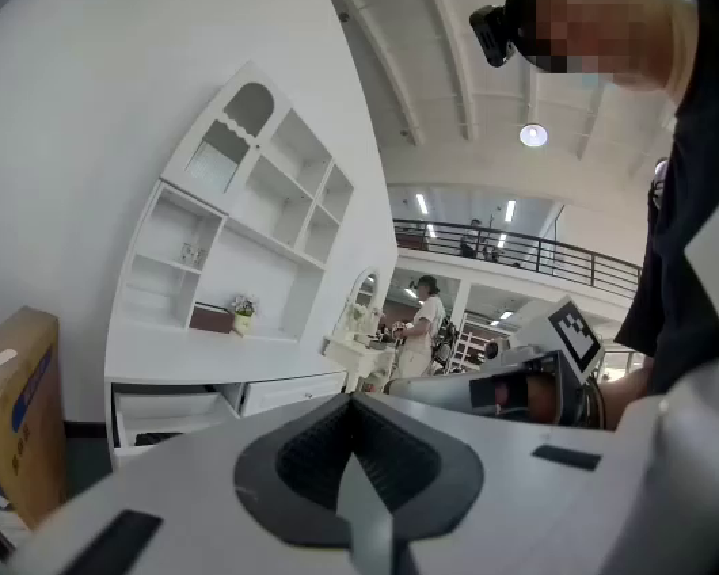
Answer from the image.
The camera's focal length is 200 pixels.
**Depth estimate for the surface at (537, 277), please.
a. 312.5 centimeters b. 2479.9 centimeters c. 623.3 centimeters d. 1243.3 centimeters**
a.

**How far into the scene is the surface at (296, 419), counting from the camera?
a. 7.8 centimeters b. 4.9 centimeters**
a.

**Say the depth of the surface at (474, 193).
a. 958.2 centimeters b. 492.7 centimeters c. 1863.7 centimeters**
b.

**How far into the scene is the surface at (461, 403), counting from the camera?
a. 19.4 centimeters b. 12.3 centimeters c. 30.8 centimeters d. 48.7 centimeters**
b.

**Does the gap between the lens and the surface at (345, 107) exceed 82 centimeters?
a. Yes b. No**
a.

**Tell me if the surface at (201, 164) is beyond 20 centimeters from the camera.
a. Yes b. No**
a.

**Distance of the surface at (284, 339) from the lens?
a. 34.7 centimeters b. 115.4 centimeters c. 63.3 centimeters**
b.

